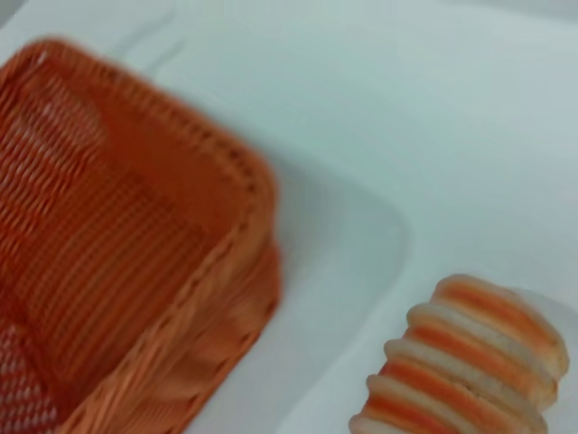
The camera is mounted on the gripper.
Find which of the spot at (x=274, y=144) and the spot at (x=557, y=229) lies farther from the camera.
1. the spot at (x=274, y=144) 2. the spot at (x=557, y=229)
1.

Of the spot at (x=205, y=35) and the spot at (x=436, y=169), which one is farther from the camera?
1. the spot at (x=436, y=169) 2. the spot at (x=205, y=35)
2.

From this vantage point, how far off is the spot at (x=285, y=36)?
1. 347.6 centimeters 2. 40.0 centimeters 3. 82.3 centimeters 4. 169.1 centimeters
2.

